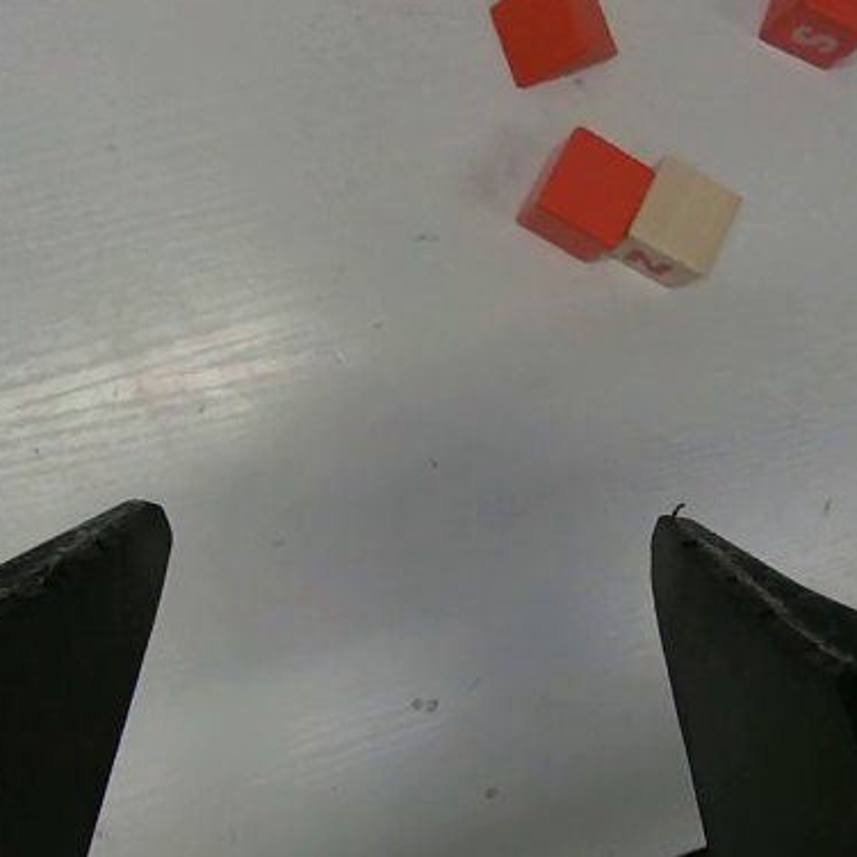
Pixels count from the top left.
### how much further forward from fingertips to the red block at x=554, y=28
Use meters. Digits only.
0.207

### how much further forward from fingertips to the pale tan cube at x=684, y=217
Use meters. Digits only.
0.154

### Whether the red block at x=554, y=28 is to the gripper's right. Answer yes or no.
yes

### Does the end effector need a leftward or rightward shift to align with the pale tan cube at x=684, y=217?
right

